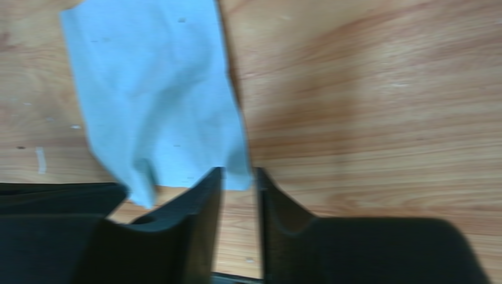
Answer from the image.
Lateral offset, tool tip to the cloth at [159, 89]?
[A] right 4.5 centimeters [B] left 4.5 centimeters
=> B
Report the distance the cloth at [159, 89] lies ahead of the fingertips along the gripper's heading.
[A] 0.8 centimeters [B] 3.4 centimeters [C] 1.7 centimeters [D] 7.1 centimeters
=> B
